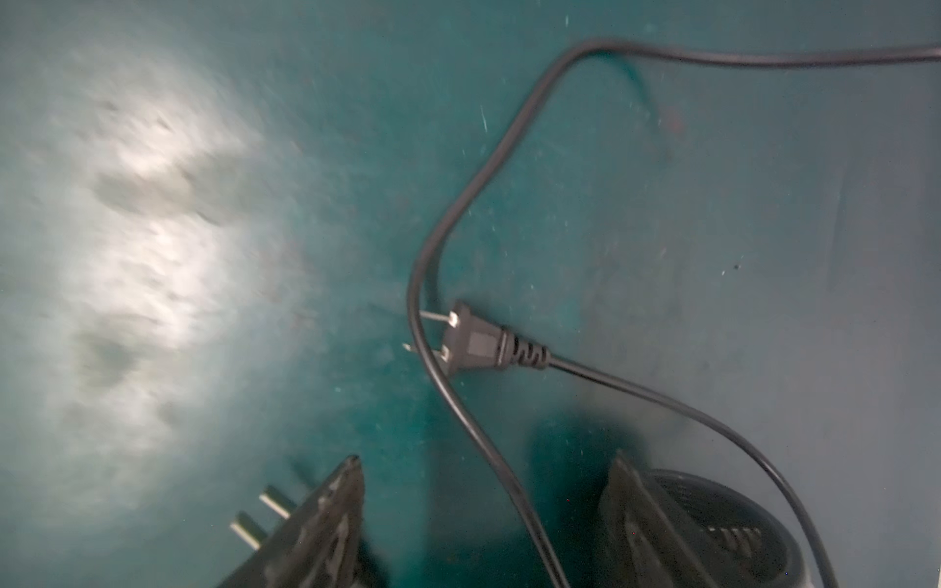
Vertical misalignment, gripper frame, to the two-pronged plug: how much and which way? up 0.006m
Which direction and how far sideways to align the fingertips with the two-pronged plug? left 0.002m
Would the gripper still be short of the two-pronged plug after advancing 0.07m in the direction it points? no
